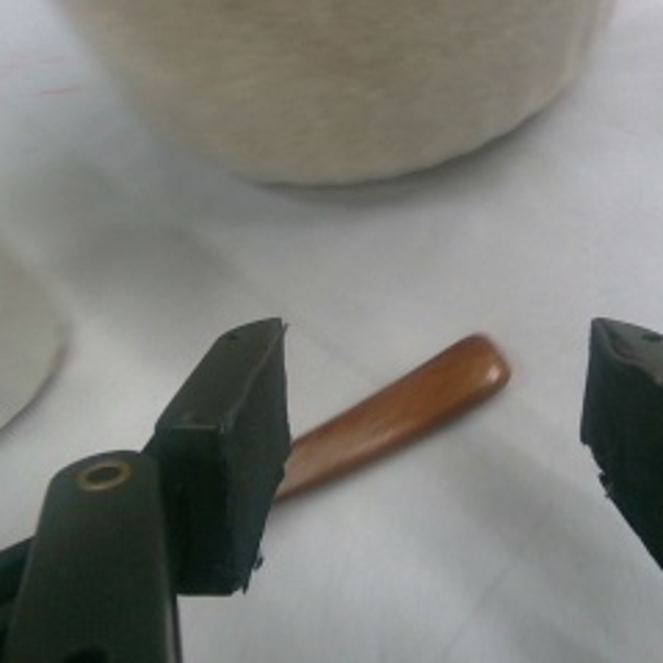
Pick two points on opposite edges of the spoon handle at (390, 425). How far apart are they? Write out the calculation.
Actual span ≈ 1.4 cm
Edge pixels: (372, 395), (402, 445)
Apparent span = √((402 − 372)² + (445 − 395)²) = 58 px
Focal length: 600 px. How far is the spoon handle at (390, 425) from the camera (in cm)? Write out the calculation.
Depth = focal length × actual span / apparent span = 600 × 1.4 / 58 = 14.5 cm
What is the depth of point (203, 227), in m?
0.191
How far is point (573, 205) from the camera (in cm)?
17.3
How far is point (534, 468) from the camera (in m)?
0.136
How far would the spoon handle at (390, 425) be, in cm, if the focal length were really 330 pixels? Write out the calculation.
Depth = focal length × actual span / apparent span = 330 × 1.4 / 58 = 8.0 cm
